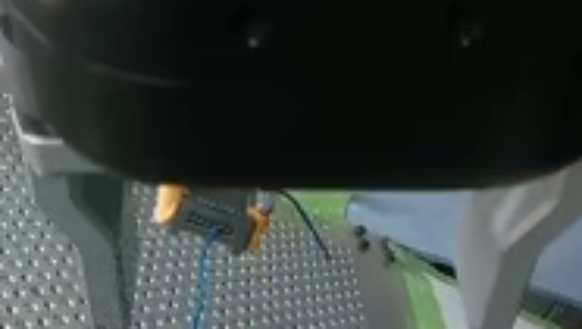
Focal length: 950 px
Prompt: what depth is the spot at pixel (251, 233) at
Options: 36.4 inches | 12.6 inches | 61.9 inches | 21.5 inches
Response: 21.5 inches

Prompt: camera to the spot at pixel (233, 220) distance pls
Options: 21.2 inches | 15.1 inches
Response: 21.2 inches

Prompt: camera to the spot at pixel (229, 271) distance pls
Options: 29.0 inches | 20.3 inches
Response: 29.0 inches

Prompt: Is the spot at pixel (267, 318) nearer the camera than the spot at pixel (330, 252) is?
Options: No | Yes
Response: Yes

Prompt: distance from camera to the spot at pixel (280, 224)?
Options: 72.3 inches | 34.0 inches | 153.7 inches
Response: 34.0 inches

